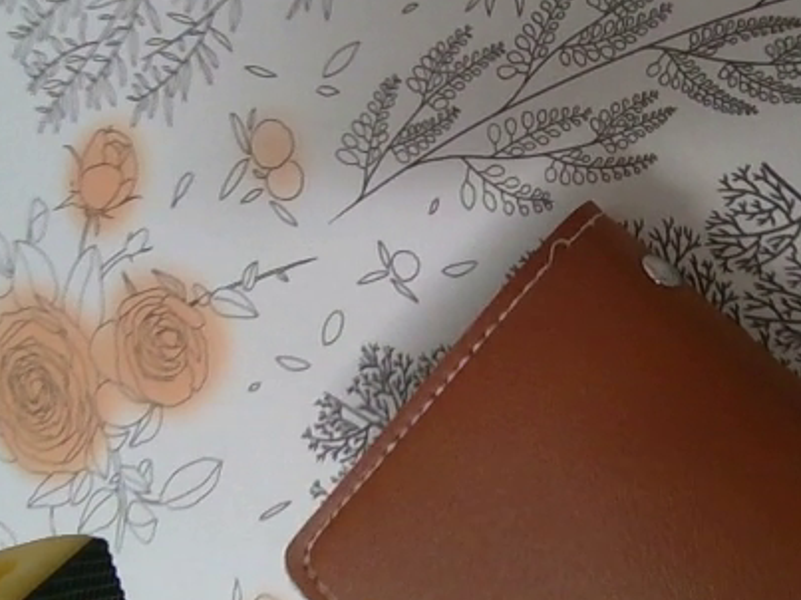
The arm's lateral step to align the jaws with the brown cover at pixel (611,491) is 2.0cm to the right.
The approach depth from the fingertips to the brown cover at pixel (611,491) is about 1.6cm.
